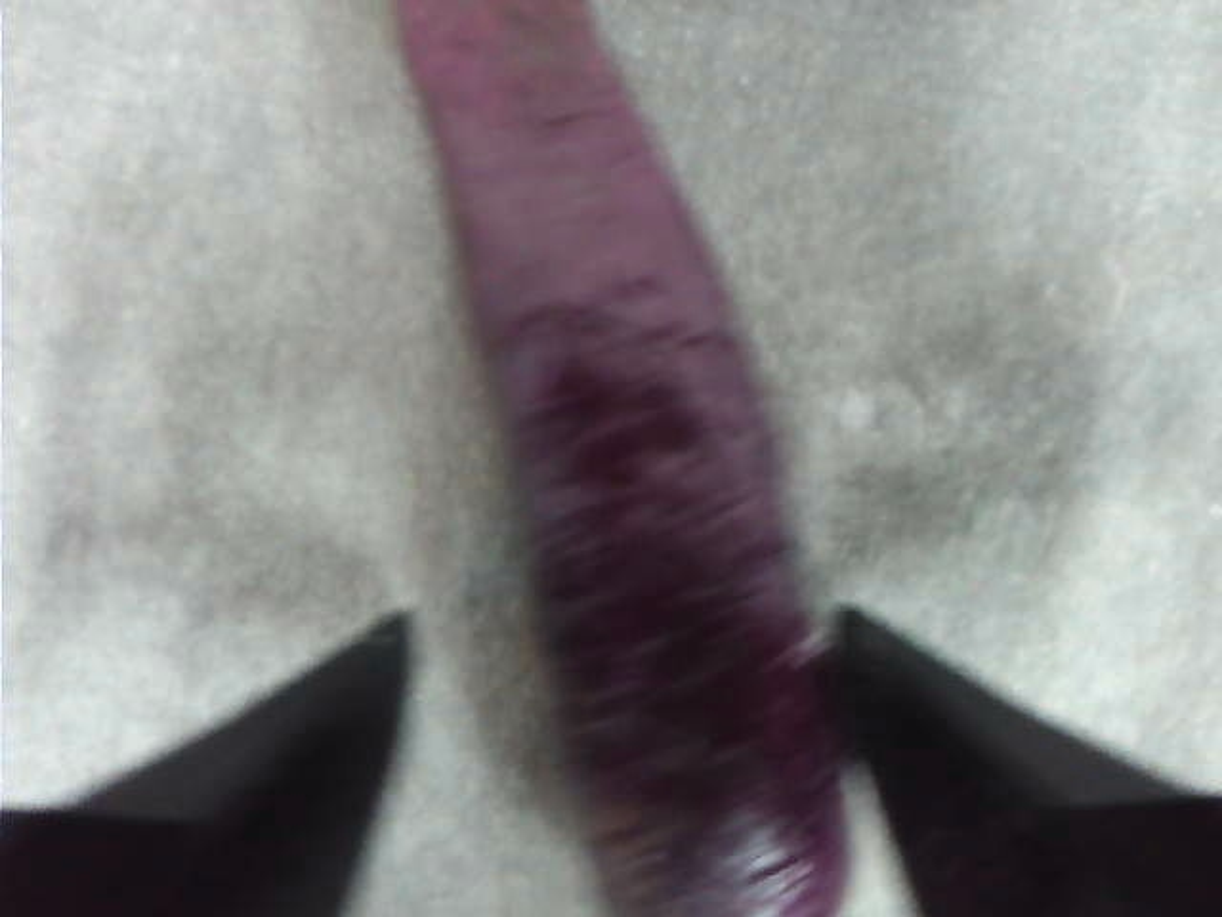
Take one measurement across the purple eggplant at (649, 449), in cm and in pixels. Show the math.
True size ≈ 4.1 cm
Opposite edges: (519, 479), (767, 422)
Size in the image = sqrt((767 - 519)^2 + (479 - 422)^2) = 254 px
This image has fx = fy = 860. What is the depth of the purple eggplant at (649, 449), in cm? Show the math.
Depth = focal length * true size / size in the image = 860 * 4.1 / 254 = 13.9 cm
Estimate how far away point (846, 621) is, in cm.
12.3
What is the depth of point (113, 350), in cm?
13.7
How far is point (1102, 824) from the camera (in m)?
0.070
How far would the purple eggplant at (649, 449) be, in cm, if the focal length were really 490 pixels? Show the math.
Depth = focal length * true size / size in the image = 490 * 4.1 / 254 = 7.9 cm
